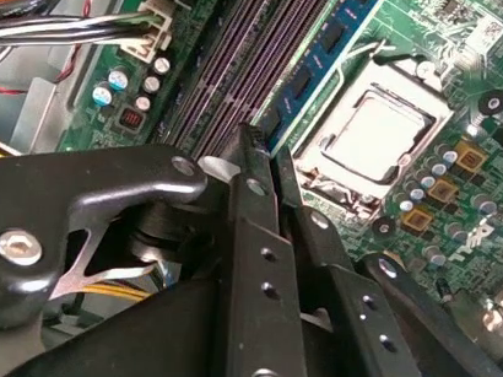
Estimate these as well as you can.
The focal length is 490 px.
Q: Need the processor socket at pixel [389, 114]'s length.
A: In real life, the processor socket at pixel [389, 114] is about 6.6 cm long.
